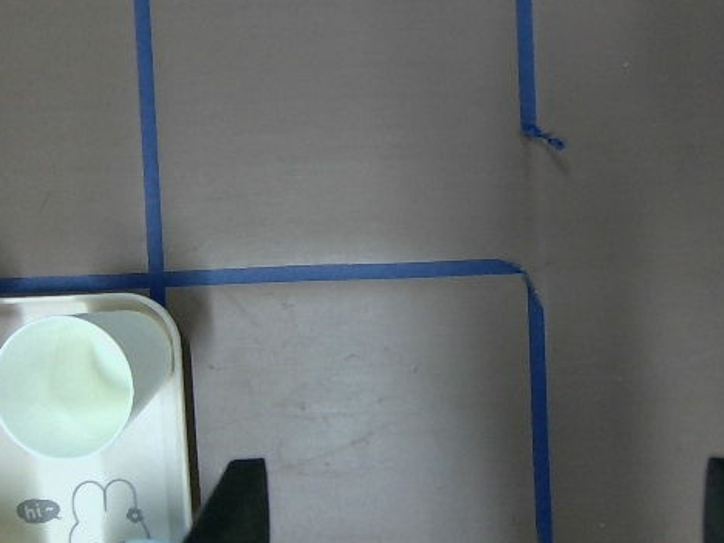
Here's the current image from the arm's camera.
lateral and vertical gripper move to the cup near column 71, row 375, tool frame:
Left 9.6 in and down 3.0 in.
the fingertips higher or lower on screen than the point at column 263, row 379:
Lower.
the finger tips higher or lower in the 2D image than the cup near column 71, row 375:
Lower.
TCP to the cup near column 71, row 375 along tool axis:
11.0 in.
